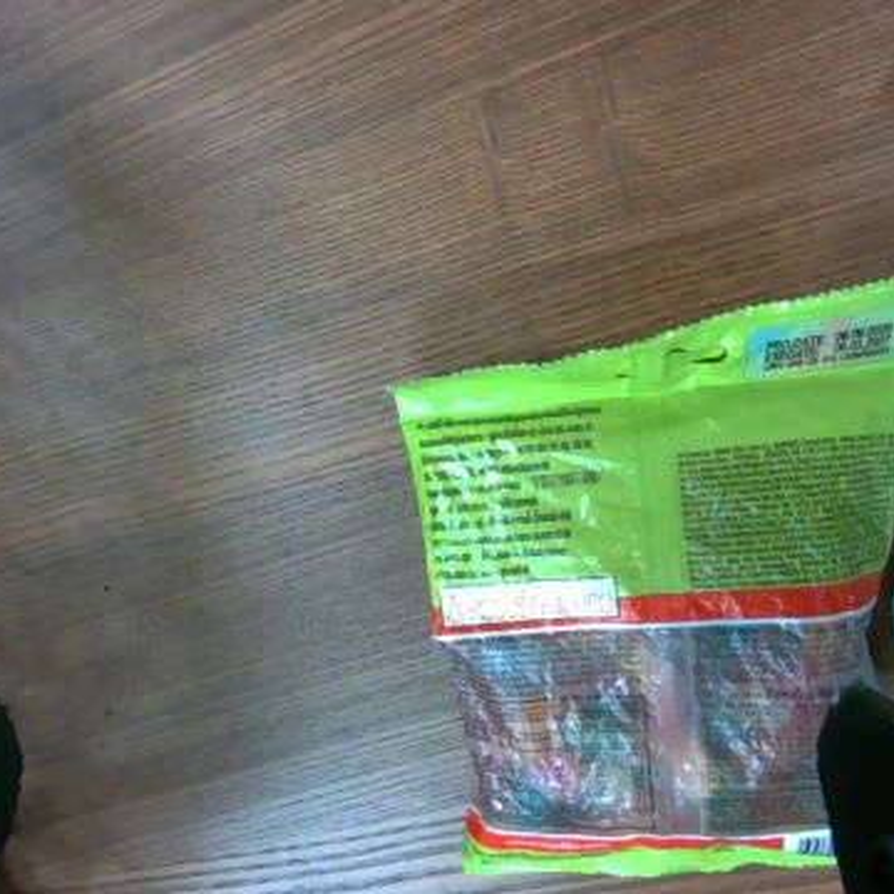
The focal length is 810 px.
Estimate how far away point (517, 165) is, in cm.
24.0
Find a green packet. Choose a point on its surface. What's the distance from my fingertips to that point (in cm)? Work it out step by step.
Where the fingertips would meet: at (416, 735), depth ≈ 9.5 cm
Green packet: at (656, 475), depth ≈ 21.9 cm
Forward = object depth − fingertip depth = 21.9 − 9.5 = 12.4 cm
Right of the fingertips ≈ 6.4 cm
Down from the fingertips ≈ -2.7 cm
Total distance = √(forward² + right² + down²) = √(12.4² + 6.4² + (-2.7)²) = 14.2 cm
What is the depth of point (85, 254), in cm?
26.1
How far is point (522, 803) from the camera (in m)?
0.239
